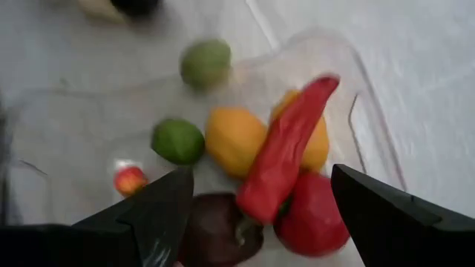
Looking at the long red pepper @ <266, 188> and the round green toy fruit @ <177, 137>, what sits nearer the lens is the long red pepper.
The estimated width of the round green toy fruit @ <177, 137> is 5.1 centimetres.
